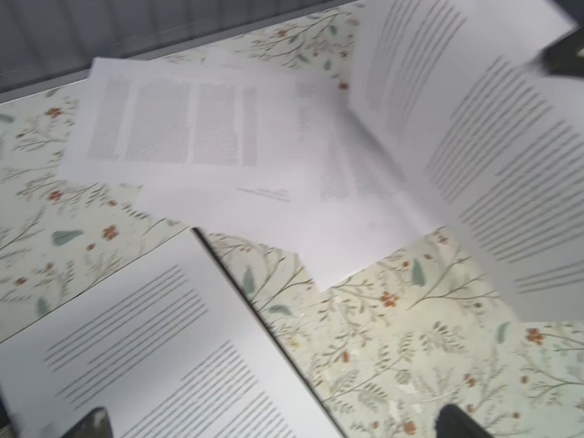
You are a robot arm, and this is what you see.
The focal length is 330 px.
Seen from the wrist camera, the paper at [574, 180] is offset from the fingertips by 19.2 centimeters right.
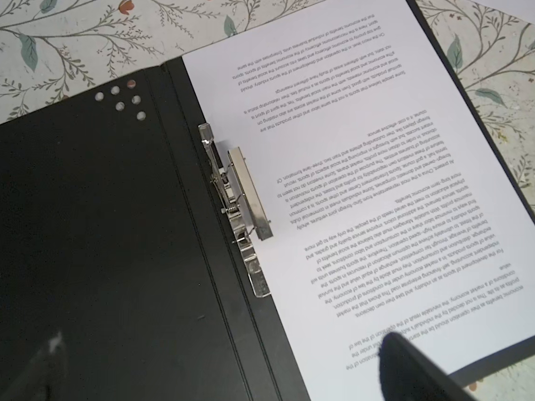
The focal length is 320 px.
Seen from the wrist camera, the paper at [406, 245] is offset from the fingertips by 14.7 centimeters right.
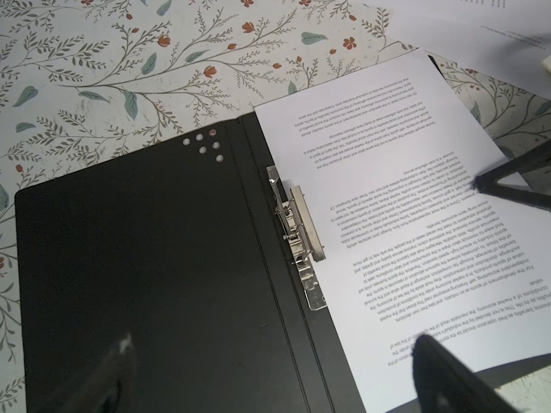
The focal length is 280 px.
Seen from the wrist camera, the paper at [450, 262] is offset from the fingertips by 17.1 centimeters right.
